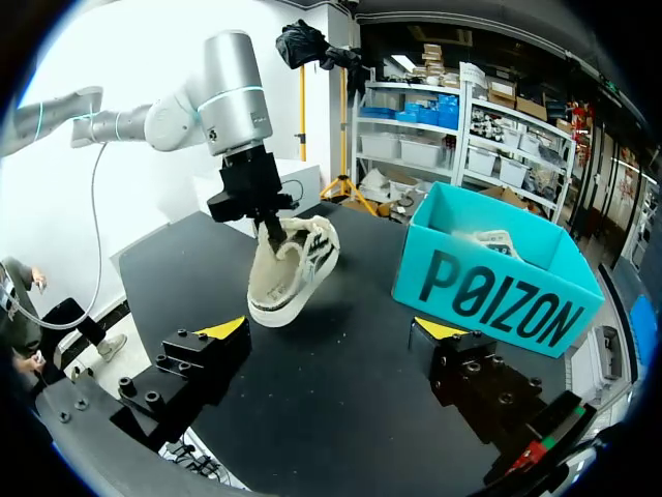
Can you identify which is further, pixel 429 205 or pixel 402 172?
pixel 402 172

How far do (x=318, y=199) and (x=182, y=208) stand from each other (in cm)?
125.8

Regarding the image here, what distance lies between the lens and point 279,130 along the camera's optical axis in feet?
5.925

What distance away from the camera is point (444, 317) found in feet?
1.082

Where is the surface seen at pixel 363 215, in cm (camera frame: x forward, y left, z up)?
(67.4, -9.5, 9.5)

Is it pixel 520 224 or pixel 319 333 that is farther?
pixel 520 224

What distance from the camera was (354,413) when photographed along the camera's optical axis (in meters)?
0.215

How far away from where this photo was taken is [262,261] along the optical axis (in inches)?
13.30

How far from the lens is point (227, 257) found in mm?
493

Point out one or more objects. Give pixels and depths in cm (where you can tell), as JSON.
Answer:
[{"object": "held shoe", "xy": [291, 272]}, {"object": "shoebox", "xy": [497, 295], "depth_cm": 25.6}]

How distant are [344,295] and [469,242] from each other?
0.770ft

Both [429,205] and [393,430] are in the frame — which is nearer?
[393,430]

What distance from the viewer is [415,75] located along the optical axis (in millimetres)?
1668

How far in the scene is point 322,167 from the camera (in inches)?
92.92

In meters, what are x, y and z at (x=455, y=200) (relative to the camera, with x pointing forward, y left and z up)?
(0.481, -0.309, 0.116)

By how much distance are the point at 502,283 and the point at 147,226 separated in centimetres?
156.4

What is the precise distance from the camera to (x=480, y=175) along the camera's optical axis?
1.632 m

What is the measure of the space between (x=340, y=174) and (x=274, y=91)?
1220 millimetres
